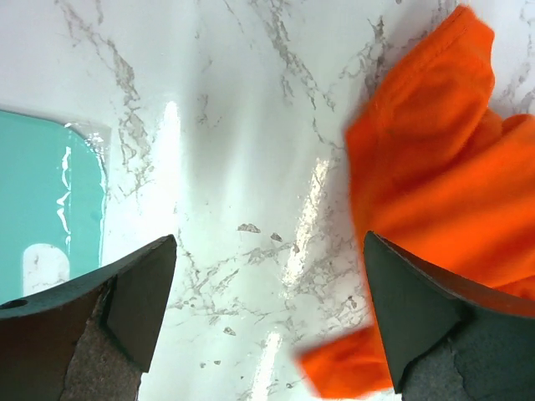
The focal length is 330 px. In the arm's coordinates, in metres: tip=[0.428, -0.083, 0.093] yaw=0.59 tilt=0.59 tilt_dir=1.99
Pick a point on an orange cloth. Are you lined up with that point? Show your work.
Orange cloth: at (443, 170)
Going straight down, the gripper lands at: (257, 195)
Gap right in the picture ≈ 0.114 m
Gap up in the picture ≈ 0.020 m
Picture right, in the arm's axes = (cos(yaw), sin(yaw)) = (cos(0.59), sin(0.59)) = (0.831, 0.556)
Picture up, in the arm's axes = (-sin(yaw), cos(yaw)) = (-0.556, 0.831)
Move = gap right × picture right + gap up × picture up = 0.114 × (0.831, 0.556) + 0.020 × (-0.556, 0.831) = (0.084, 0.080) m
Goal = tip + move = (0.428, -0.083) + (0.084, 0.080) = (0.512, -0.003) m
Distance to move = √(0.084² + 0.080²) = 0.116 m
Lined up (within 0.02 m)? 0.116 ≥ 0.02, so no
